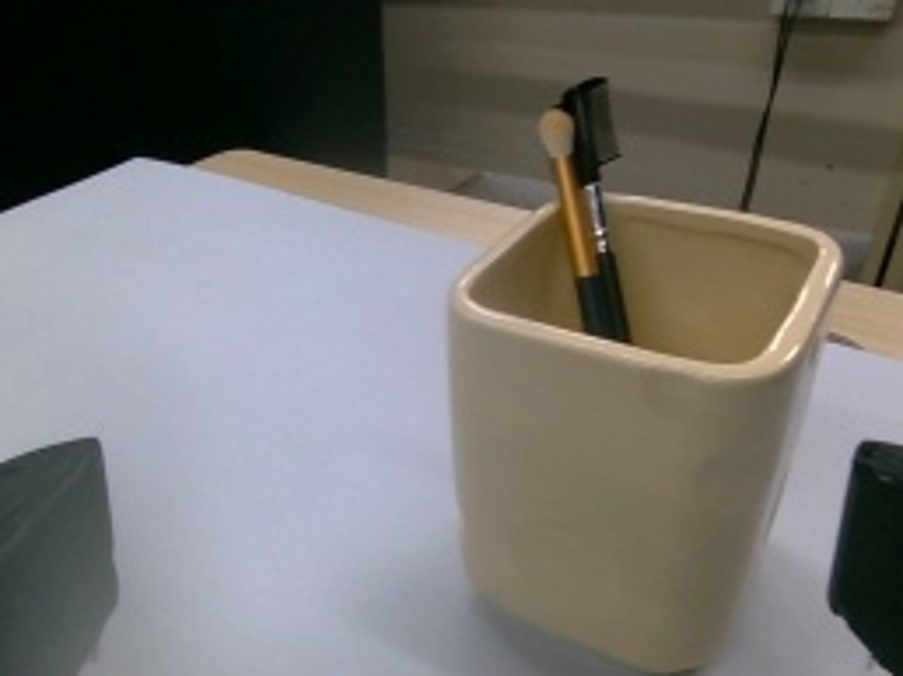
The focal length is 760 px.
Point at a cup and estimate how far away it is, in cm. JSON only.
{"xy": [631, 471], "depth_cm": 17.2}
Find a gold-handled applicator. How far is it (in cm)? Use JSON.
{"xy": [572, 194], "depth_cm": 22.0}
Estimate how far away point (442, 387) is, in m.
0.344
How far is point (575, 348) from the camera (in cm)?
16.5
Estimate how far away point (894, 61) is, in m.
1.165
